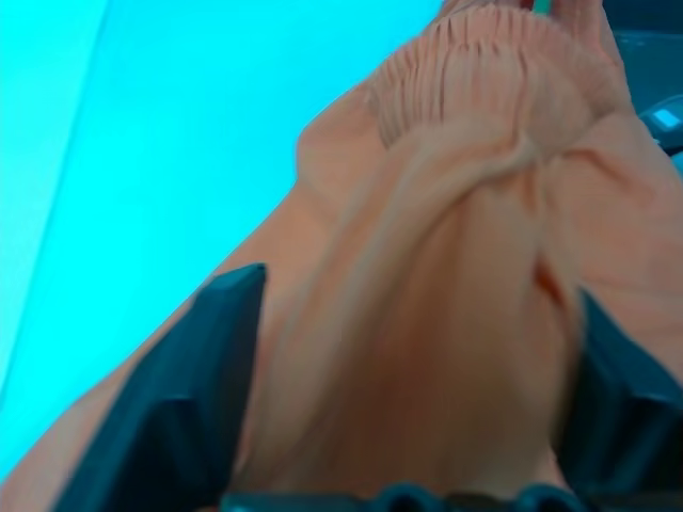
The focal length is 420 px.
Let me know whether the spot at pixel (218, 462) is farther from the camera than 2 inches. Yes
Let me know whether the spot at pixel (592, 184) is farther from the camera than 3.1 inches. Yes
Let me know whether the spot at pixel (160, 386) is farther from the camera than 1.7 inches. Yes
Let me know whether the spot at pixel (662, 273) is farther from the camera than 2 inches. Yes
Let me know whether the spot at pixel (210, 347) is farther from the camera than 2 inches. Yes
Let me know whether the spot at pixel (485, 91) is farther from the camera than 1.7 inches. Yes
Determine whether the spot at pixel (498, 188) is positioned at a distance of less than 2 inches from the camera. No
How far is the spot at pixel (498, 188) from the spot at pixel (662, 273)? As the crow flies, the spot at pixel (498, 188) to the spot at pixel (662, 273) is 3.2 inches.
